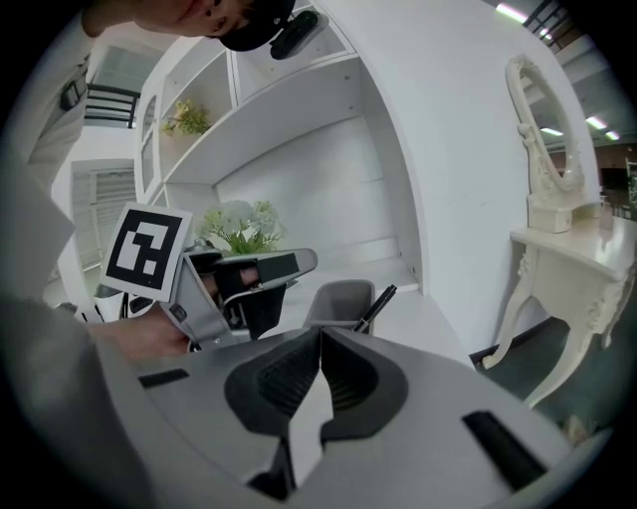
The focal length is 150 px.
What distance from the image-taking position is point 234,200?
0.591 metres

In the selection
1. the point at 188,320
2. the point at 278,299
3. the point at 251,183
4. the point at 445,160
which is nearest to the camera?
the point at 188,320

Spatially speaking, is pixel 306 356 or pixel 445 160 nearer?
pixel 306 356

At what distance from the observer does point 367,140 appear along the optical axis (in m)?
0.409

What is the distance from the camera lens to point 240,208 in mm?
231

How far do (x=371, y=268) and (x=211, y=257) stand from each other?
423mm

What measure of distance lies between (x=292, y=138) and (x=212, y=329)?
0.598 meters

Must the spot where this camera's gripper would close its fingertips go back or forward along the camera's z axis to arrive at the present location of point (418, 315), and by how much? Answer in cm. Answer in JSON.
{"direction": "forward", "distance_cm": 12.0}

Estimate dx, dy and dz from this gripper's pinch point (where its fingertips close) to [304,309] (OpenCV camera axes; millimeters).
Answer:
(-34, 79, 241)

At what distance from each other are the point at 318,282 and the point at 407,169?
367 millimetres

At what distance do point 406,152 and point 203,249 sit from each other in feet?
0.993

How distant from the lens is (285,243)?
58.7 cm

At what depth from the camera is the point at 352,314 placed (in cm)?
23.8

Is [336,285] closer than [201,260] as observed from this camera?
No

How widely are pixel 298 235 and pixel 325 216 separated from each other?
0.424 ft

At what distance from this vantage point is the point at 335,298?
0.244 metres

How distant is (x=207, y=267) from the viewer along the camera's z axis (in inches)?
3.82

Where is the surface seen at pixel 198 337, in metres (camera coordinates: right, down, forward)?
(-0.084, 0.057, 0.078)

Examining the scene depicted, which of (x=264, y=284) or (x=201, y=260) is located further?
(x=264, y=284)

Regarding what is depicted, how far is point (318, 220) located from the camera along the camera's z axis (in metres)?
0.528

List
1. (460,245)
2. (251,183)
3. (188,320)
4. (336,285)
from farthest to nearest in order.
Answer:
1. (251,183)
2. (460,245)
3. (336,285)
4. (188,320)

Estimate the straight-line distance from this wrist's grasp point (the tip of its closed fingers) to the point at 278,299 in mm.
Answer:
72

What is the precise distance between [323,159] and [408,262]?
0.423 metres

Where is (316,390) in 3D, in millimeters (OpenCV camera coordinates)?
(-7, 176, 156)

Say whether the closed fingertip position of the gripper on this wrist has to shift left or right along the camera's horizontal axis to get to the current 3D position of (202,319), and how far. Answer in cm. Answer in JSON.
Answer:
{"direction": "left", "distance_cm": 7.3}

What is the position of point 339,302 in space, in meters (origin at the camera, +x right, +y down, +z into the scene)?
(0.031, 0.080, 0.243)

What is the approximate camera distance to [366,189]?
0.460 meters
